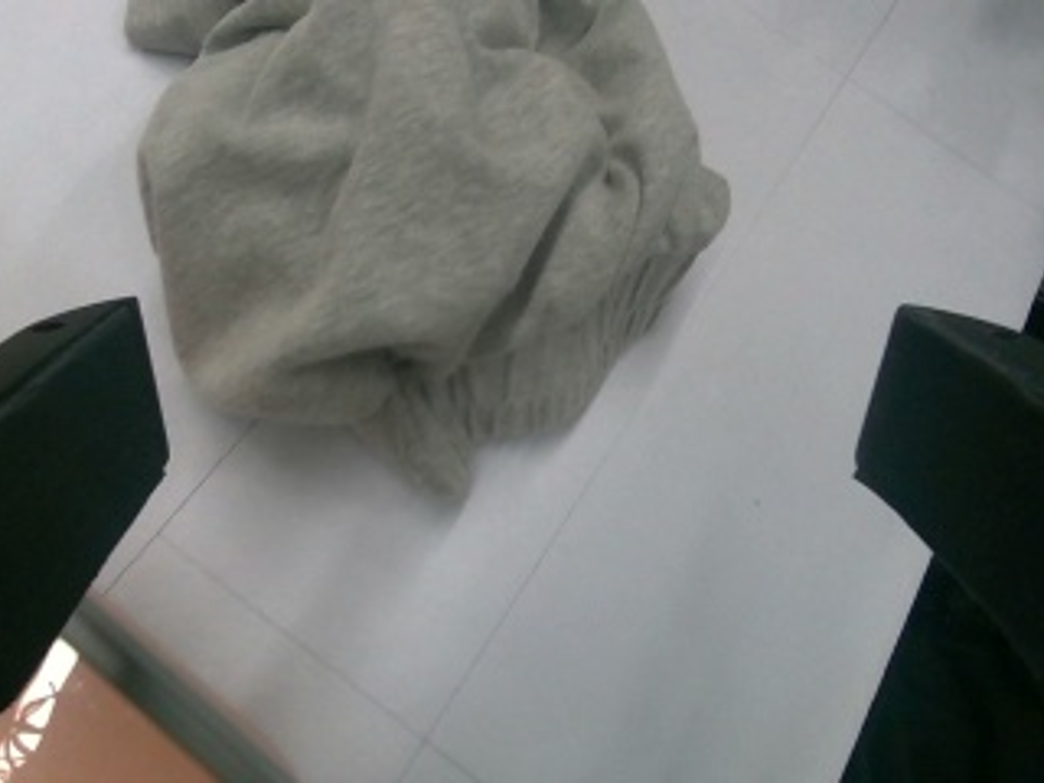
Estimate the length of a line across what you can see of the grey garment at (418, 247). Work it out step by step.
Physical span: about 14.5 cm
Opposite edges: (158, 247), (699, 247)
Span in pixels = 699 - 158 = 541 px
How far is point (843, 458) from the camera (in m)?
0.239
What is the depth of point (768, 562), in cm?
22.3
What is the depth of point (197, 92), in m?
0.176
